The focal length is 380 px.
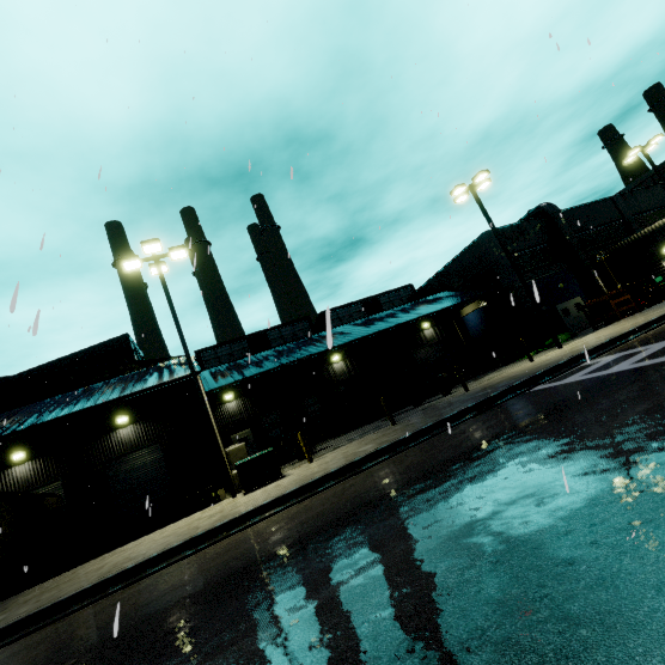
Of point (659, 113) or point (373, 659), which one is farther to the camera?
point (659, 113)

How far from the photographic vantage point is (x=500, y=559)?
10.8 ft

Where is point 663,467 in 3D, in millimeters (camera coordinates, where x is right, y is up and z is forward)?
(3120, -1277, 3746)

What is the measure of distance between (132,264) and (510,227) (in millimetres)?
29360

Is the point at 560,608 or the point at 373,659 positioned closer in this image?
the point at 560,608

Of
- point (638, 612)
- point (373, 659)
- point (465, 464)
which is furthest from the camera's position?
point (465, 464)

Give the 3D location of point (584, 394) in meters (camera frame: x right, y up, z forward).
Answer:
(5.32, -1.31, 8.32)

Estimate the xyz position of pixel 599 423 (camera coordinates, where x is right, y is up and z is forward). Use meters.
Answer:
(3.96, -1.37, 5.85)

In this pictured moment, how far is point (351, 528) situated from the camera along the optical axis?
5.70 meters

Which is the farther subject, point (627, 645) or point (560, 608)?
point (560, 608)

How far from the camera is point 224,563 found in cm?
655

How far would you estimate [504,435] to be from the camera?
24.7 ft

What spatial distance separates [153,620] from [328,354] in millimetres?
27264

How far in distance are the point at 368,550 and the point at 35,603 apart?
29.9ft

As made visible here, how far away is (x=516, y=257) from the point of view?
31738 millimetres

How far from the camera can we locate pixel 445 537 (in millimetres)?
4108

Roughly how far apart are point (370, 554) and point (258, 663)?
5.50ft

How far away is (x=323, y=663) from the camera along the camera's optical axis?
2830 mm

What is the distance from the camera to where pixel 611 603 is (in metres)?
2.33

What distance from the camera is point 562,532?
3.30 m

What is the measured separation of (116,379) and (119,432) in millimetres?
2947

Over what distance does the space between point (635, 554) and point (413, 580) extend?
1723 millimetres

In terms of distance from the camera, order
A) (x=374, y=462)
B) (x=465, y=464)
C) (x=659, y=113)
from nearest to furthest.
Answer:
(x=465, y=464)
(x=374, y=462)
(x=659, y=113)
